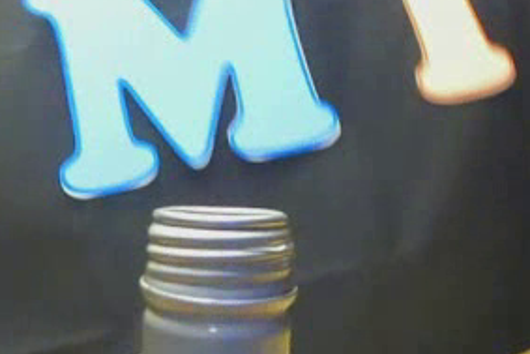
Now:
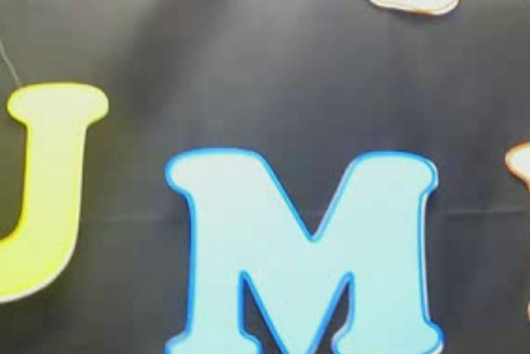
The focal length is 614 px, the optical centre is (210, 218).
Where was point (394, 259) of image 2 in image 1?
[269, 43]
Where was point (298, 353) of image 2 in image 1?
[196, 153]
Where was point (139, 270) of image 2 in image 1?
[15, 103]
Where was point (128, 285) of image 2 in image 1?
[7, 120]
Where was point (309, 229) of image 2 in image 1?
[178, 28]
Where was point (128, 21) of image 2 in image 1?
out of view
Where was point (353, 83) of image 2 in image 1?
out of view
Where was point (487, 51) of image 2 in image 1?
out of view
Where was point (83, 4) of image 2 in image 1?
out of view
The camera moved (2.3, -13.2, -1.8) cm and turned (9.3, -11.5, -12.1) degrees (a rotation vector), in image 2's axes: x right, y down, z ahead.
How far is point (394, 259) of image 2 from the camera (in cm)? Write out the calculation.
Same point in image 1: (269, 43)
Lens distortion: too large to triangulate
Depth ≈ 69.8 cm
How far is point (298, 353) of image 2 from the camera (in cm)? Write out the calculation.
Same point in image 1: (196, 153)
Lens distortion: too large to triangulate
Depth ≈ 66.8 cm
